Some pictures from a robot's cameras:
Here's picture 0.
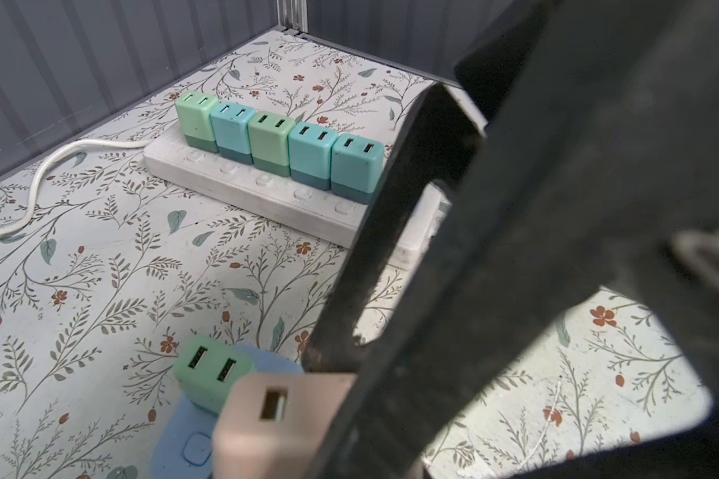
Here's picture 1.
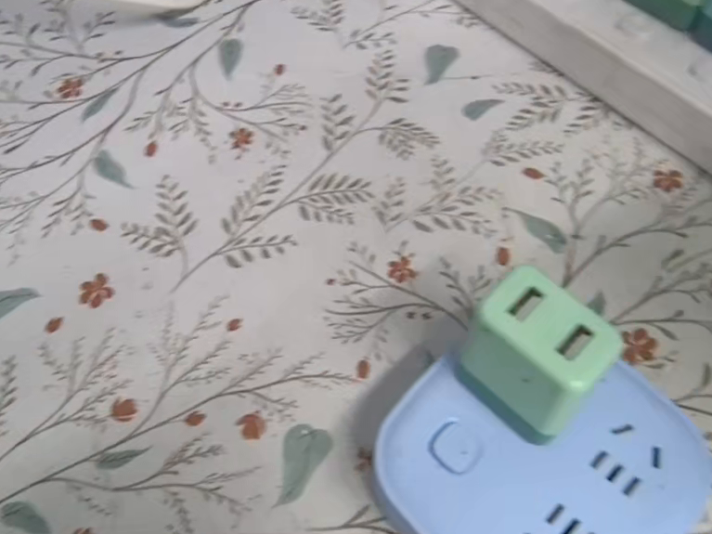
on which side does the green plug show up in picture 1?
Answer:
Right.
